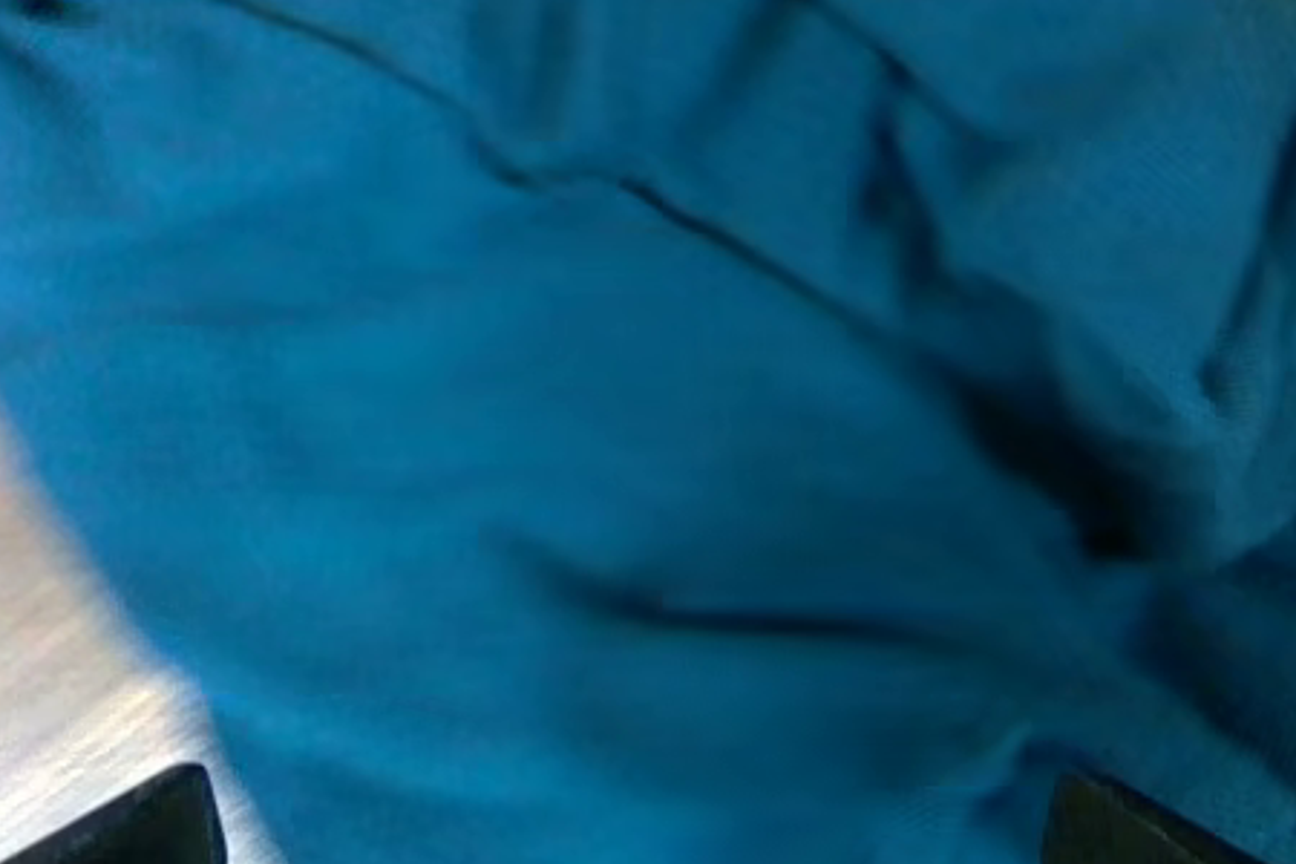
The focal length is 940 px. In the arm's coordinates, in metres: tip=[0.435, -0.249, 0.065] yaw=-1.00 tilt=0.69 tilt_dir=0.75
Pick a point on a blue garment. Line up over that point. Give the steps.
Blue garment: at (773, 393)
Where the gripper would land: (704, 778)
Offset right in the image ≈ 0.012 m
Offset up in the image ≈ 0.063 m
Image right, in the arm's axes = (cos(yaw), sin(yaw)) = (cos(-1.00), sin(-1.00)) = (0.540, -0.841)
Image up, in the arm's axes = (-sin(yaw), cos(yaw)) = (0.841, 0.540)
Move = offset right × image right + offset up × image up = 0.012 × (0.540, -0.841) + 0.063 × (0.841, 0.540) = (0.059, 0.024) m
New position = tip + move = (0.435, -0.249) + (0.059, 0.024) = (0.494, -0.225) m
Length of the move = √(0.059² + 0.024²) = 0.064 m
Lined up before moving (within 0.02 m)? 0.064 ≥ 0.02, so no
